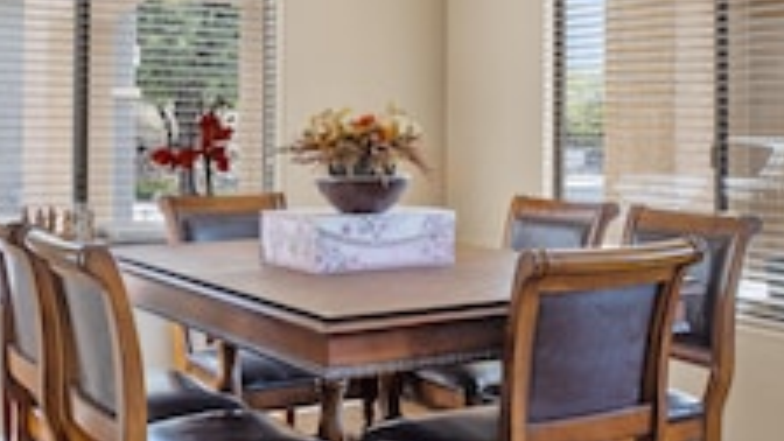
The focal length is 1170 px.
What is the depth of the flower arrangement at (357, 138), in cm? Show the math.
Edge pixels: (286, 148), (424, 150)
Actual span ≈ 37.4 cm
Apparent span = √((424 − 286)² + (150 − 148)²) = 138 px
Depth = focal length × actual span ÷ apparent span = 1170 × 37.4 ÷ 138 = 317.1 cm
